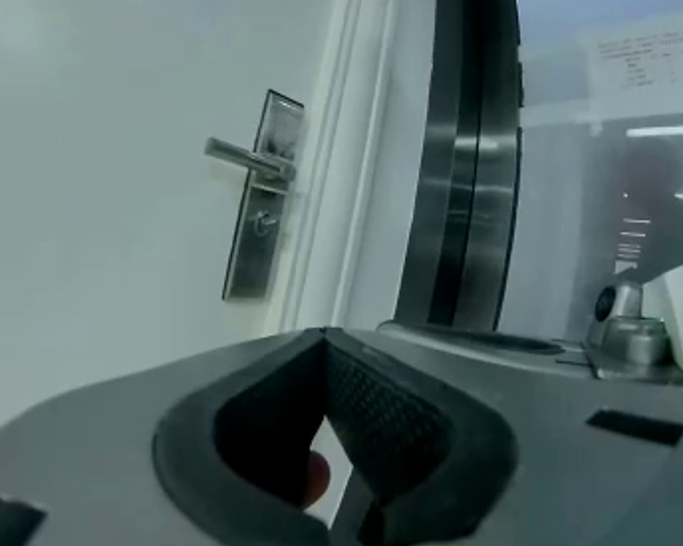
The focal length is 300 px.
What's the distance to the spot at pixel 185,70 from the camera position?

30.6 cm

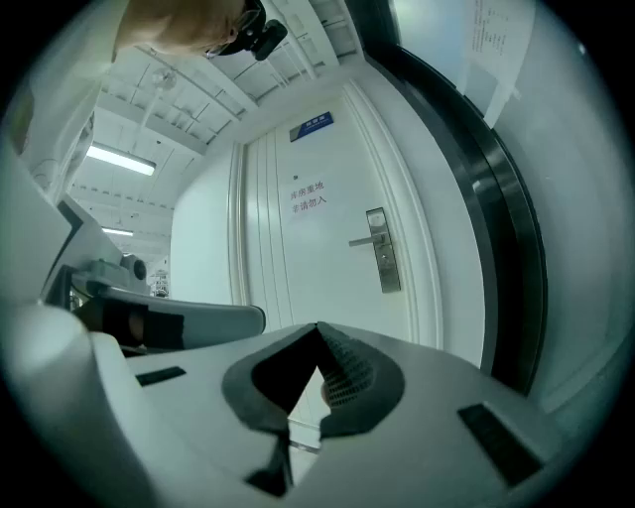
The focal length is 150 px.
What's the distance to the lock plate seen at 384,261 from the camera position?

54.3 cm

